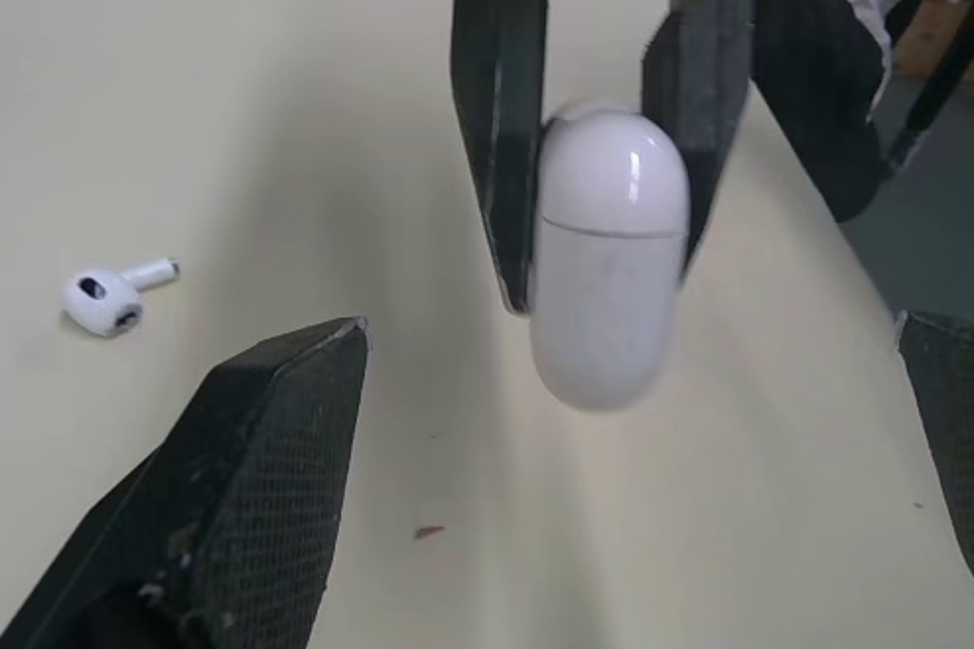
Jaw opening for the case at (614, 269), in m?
0.019 m.
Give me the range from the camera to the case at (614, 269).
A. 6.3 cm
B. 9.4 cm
B. 9.4 cm
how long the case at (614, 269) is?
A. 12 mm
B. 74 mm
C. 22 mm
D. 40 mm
D. 40 mm
